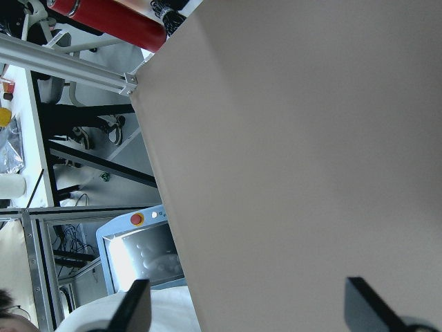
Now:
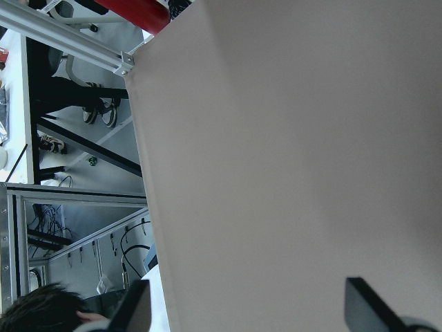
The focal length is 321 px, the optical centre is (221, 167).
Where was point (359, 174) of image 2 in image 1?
[364, 166]
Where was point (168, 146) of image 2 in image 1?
[178, 157]
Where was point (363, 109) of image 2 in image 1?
[361, 104]
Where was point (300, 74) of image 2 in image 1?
[296, 76]
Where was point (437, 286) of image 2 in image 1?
out of view
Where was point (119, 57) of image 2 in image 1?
[123, 78]
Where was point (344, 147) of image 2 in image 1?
[347, 142]
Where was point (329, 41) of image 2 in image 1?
[321, 42]
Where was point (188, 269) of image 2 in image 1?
[212, 273]
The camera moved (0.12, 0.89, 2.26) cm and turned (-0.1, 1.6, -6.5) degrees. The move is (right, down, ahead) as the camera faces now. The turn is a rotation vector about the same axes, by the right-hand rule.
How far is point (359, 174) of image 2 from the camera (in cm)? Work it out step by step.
Match in image 1: (364, 166)
Lens distortion: small
Corrected for the turn = (364, 166) rotated by (0.1, -1.6, 6.5) degrees = (353, 181)
Shift in y = 181 − 174 = 7 px, too small to triangulate
Estimated depth ≈ 37.0 cm
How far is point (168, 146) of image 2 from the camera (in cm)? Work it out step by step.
Match in image 1: (178, 157)
Lens distortion: small
Corrected for the turn = (178, 157) rotated by (0.1, -1.6, 6.5) degrees = (170, 151)
Shift in y = 151 − 146 = 5 px, too small to triangulate
Estimated depth ≈ 56.3 cm
